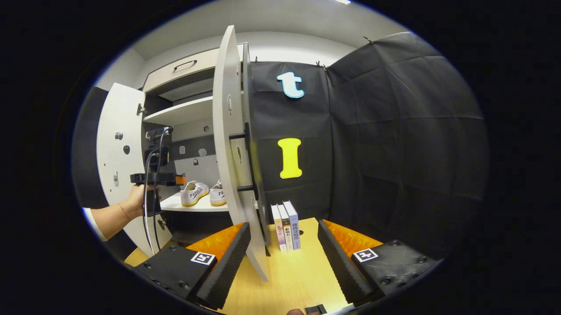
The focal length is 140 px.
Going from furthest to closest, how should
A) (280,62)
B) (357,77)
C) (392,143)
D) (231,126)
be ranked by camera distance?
(280,62), (357,77), (392,143), (231,126)

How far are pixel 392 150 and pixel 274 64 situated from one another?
1.135 m

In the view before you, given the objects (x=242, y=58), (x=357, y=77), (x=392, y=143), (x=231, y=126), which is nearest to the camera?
(x=231, y=126)

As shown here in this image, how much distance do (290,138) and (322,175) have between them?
1.393 ft

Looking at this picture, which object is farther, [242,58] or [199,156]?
[199,156]

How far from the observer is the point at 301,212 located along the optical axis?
1.101 meters

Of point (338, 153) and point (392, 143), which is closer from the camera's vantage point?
point (392, 143)

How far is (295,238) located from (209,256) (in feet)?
2.069

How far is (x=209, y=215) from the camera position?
723mm

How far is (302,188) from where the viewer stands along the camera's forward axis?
42.22 inches

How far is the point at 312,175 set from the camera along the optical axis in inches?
42.38

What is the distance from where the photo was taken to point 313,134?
1.038m

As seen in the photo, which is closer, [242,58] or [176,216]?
[242,58]

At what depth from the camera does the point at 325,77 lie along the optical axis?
3.295 feet

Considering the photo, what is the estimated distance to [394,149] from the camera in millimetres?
541

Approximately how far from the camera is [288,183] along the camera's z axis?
1045mm

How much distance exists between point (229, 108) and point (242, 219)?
225 millimetres

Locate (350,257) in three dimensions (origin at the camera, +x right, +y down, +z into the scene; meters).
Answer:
(0.047, 0.075, 0.065)

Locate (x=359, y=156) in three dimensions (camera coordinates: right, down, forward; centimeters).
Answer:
(51.0, -3.0, 81.6)

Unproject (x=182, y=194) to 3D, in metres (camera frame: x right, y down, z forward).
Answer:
(-0.410, 0.156, 0.464)

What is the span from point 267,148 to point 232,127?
0.736 m

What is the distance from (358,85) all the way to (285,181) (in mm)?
943

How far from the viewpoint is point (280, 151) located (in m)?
1.004
